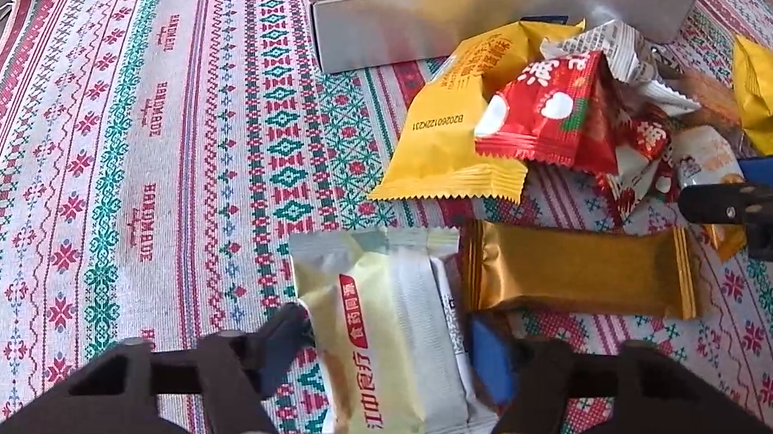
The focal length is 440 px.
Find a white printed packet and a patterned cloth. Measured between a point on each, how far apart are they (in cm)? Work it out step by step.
White printed packet: at (374, 291), depth ≈ 14.5 cm
Patterned cloth: at (157, 126), depth ≈ 20.6 cm
Offset across the image ≈ 13.6 cm
Depth offset = 20.6 - 14.5 = 6.1 cm
Total distance = sqrt(offset across the image^2 + depth offset^2) = sqrt(13.6^2 + 6.1^2) = 14.9 cm
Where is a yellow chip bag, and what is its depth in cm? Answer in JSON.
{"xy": [436, 161], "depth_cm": 16.3}
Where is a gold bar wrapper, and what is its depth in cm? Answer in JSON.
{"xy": [564, 270], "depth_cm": 15.7}
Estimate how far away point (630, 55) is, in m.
0.164
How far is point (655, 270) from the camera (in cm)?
15.6
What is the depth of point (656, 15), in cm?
22.4
